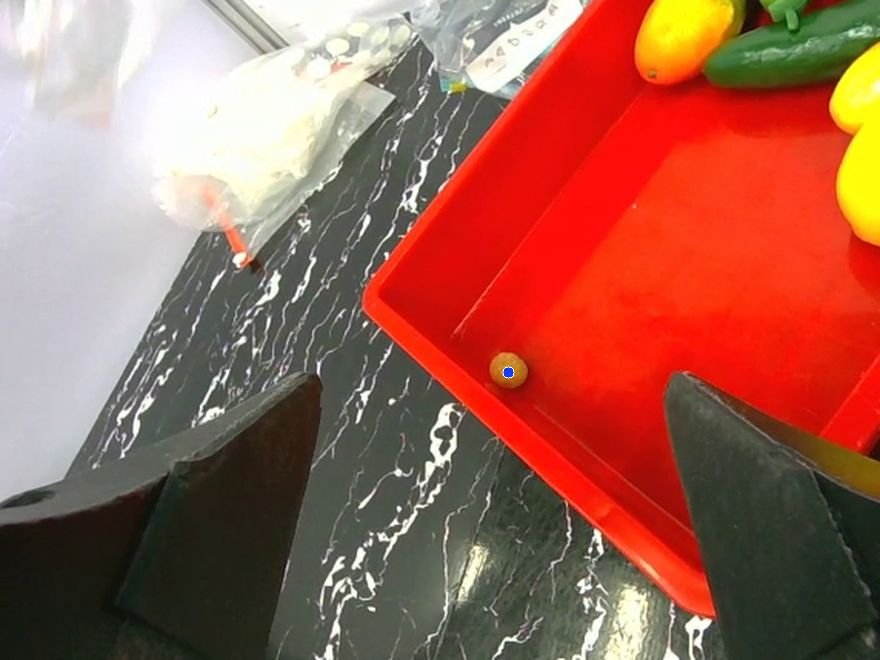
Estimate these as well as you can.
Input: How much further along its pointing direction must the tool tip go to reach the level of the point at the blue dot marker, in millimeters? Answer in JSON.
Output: {"estimate_mm": 130}
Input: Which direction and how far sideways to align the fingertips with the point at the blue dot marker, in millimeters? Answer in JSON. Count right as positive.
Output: {"right_mm": 8}
